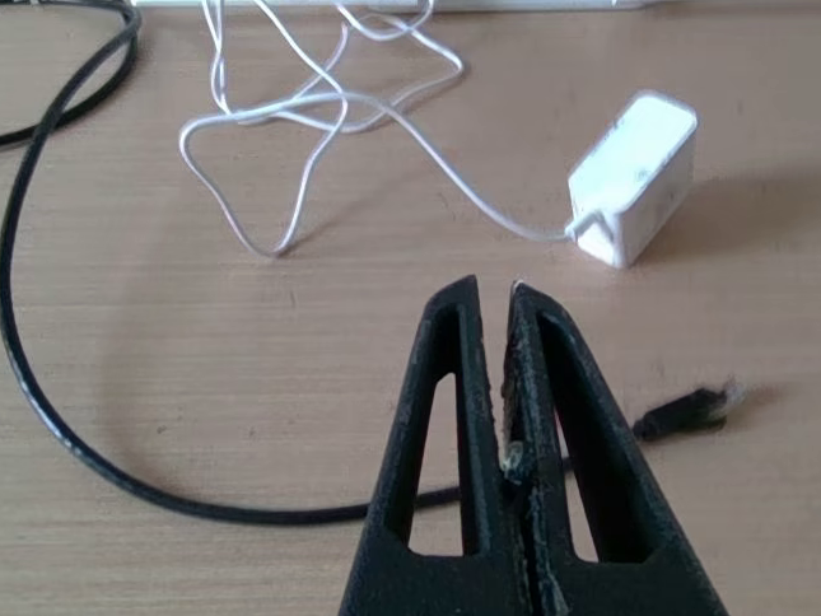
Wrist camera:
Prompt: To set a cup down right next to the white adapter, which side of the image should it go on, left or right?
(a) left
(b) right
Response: (b) right

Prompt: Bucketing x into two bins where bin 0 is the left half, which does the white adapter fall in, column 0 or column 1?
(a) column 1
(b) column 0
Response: (a) column 1

